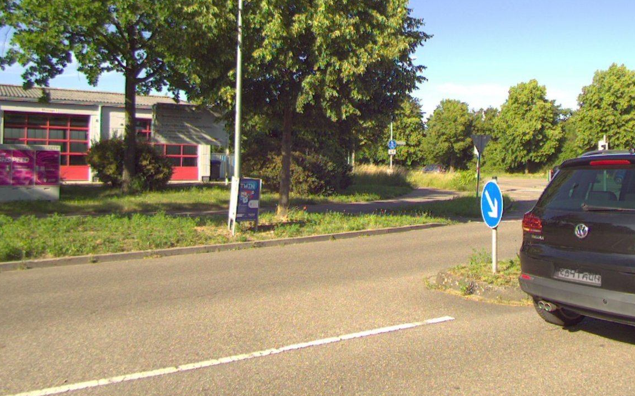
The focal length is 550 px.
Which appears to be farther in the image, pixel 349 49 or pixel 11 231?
pixel 349 49

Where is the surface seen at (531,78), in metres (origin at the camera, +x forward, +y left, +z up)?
(67.65, -27.26, 14.59)

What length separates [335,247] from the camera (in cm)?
1050

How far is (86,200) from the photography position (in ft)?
55.5

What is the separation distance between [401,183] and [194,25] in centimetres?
2015

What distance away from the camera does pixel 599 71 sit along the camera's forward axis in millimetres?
59861

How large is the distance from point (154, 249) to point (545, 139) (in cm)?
6507

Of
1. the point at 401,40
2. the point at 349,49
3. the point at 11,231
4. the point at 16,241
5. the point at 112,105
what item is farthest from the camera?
the point at 112,105

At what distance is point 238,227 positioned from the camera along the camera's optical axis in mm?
11915

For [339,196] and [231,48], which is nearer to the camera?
[231,48]

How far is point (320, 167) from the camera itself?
22094mm

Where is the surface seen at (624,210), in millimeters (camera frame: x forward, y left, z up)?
(4116, -2352, -94)

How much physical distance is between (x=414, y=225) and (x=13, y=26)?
13184 millimetres

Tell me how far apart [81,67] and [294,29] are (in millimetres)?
7938

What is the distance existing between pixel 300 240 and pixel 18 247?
4.99m

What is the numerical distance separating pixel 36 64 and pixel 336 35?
13.8 metres

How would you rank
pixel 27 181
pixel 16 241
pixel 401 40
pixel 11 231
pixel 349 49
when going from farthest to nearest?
pixel 27 181 → pixel 401 40 → pixel 349 49 → pixel 11 231 → pixel 16 241

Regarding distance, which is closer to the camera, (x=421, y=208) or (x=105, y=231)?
(x=105, y=231)

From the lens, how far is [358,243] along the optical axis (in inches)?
430

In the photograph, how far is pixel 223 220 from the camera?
42.3 ft

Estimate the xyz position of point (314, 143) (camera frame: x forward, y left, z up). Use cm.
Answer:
(2346, 13, 225)

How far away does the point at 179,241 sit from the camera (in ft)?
34.2

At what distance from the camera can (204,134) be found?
2318cm
